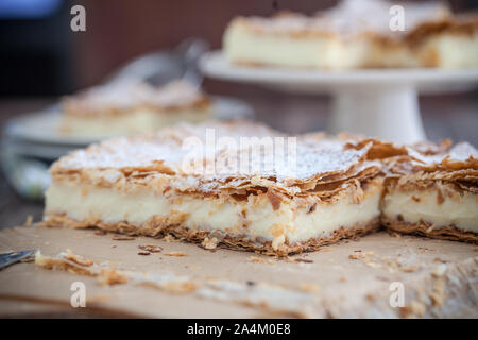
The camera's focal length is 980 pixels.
The white plate at pixel (x=52, y=134) lies at roughly 70.8 centimetres from the camera.
The physical length of the white plate at pixel (x=52, y=134) comes to roughly 18.8 centimetres.
The estimated distance from the puff pastry cake at pixel (x=132, y=108) to the white plate at pixel (x=52, y=134) is 6.9 centimetres.
Taking its longest dimension, the puff pastry cake at pixel (x=132, y=108) measures about 11.8 centimetres.
